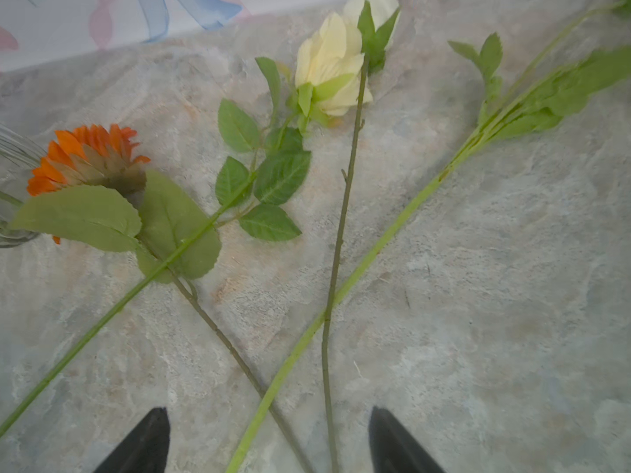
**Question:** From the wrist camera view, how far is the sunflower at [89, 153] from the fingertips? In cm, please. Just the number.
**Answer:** 24.1

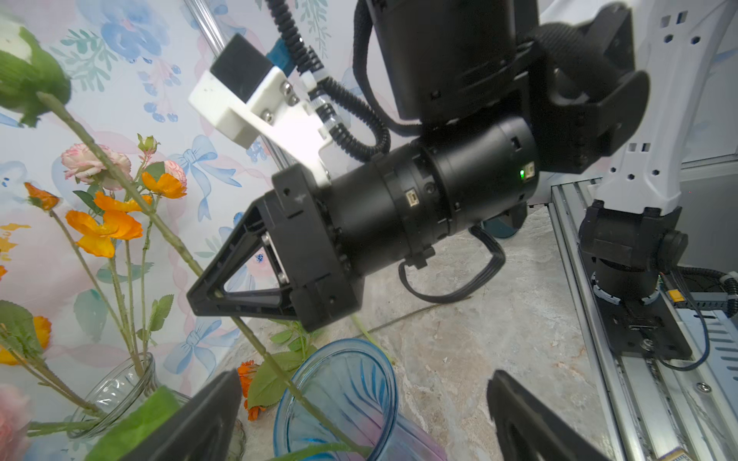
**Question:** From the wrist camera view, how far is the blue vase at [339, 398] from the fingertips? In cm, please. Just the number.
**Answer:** 16.4

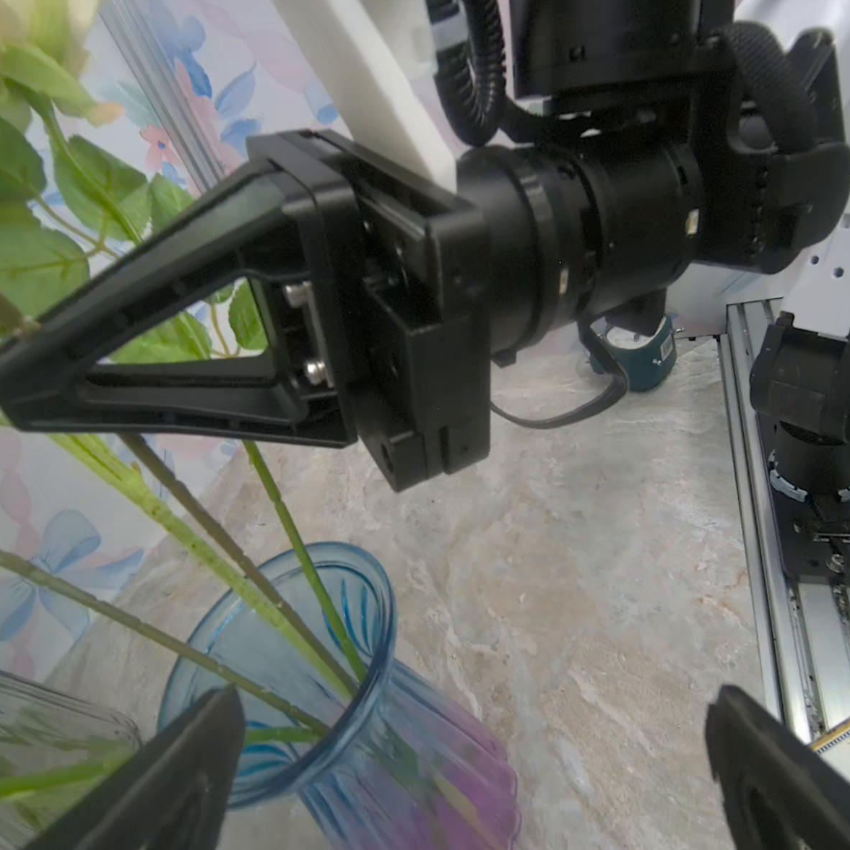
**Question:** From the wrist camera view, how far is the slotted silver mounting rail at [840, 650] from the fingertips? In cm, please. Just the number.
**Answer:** 35.5

